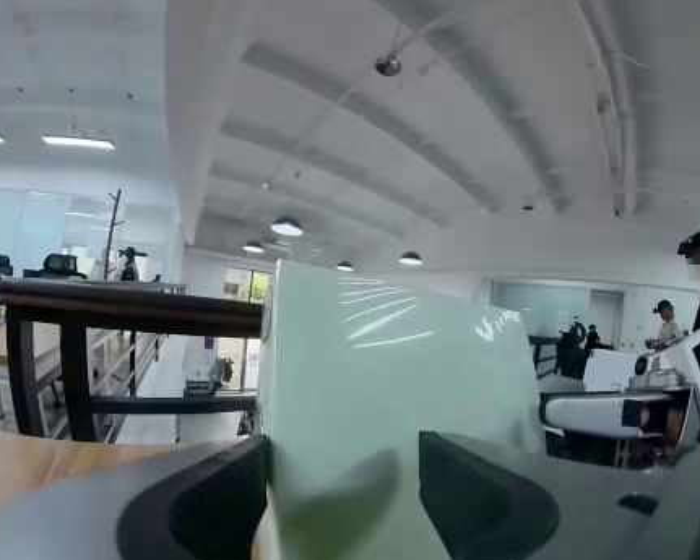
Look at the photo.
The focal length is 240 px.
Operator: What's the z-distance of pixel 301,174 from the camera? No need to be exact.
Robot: The camera is 4.96 m from pixel 301,174.
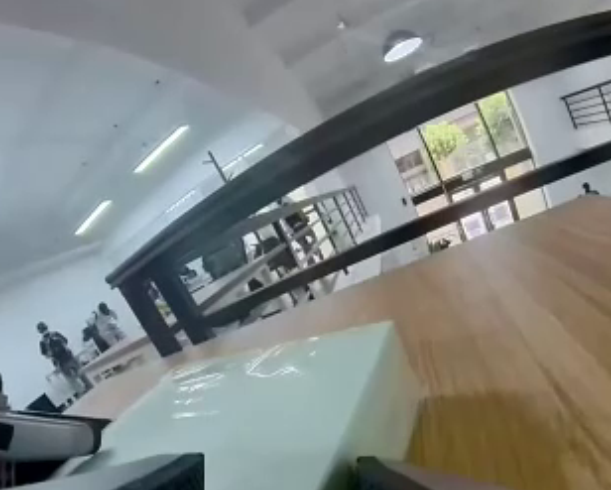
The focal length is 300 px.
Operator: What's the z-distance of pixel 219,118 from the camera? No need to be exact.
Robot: The camera is 5.34 m from pixel 219,118.
